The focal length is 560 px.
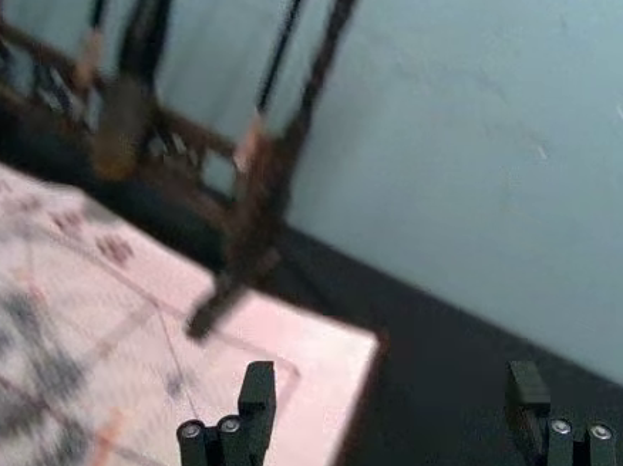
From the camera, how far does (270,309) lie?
1.292ft

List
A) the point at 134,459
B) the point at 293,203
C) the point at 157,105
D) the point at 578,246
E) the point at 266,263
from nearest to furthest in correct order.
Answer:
the point at 134,459 → the point at 157,105 → the point at 266,263 → the point at 578,246 → the point at 293,203

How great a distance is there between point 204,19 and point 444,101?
0.690 ft

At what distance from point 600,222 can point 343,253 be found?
8.34 inches

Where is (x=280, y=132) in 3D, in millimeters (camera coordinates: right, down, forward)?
(-18, -59, 332)

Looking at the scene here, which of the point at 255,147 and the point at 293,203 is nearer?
the point at 255,147

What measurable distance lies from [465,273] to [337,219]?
0.389 feet

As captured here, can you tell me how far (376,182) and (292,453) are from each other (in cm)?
23.5

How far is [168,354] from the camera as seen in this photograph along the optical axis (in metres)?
0.335

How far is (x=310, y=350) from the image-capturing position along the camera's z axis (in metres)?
0.370

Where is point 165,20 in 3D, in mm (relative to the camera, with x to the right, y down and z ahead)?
(-83, -122, 323)

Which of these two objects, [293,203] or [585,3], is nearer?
[585,3]

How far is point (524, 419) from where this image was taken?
0.475 ft

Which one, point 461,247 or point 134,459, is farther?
point 461,247

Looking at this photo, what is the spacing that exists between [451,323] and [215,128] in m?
0.262

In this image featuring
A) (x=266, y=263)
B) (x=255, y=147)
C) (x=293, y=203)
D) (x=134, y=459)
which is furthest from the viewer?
(x=293, y=203)

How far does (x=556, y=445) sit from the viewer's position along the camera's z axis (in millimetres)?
131

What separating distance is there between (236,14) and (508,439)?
37.8 centimetres

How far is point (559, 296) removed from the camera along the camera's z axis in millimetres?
451

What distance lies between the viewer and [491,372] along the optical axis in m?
0.413

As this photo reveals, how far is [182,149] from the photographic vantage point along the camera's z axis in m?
0.371

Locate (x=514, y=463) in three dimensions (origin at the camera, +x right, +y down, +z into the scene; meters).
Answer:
(0.126, 0.144, 0.345)

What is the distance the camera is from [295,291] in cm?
42.0
